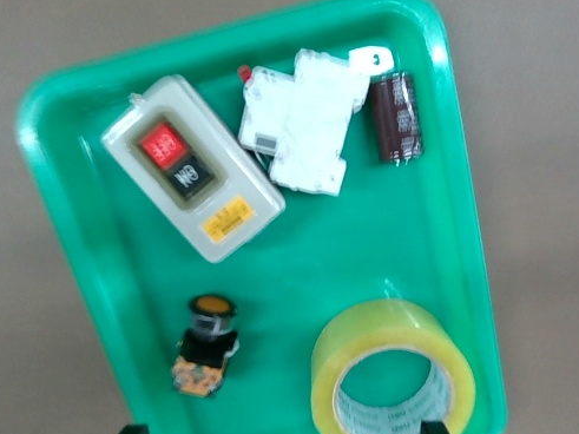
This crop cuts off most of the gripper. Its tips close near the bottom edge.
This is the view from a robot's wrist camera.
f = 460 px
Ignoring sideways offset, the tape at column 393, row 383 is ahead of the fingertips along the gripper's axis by 19 centimetres.
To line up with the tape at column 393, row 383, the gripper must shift right.
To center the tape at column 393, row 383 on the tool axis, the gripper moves 7 centimetres to the right and 5 centimetres down.
